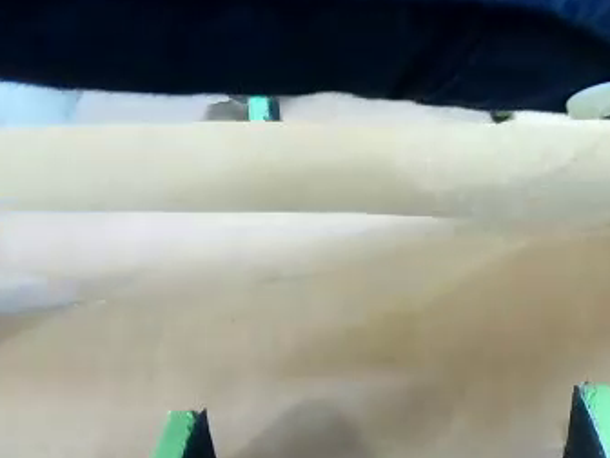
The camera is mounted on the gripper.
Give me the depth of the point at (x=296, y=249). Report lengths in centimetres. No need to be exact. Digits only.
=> 36
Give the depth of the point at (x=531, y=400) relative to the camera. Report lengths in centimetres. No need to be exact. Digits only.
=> 26
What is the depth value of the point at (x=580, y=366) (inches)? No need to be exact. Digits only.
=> 11
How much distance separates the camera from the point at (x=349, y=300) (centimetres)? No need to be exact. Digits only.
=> 33
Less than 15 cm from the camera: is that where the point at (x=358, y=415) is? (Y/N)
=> N
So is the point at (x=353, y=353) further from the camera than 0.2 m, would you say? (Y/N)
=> Y
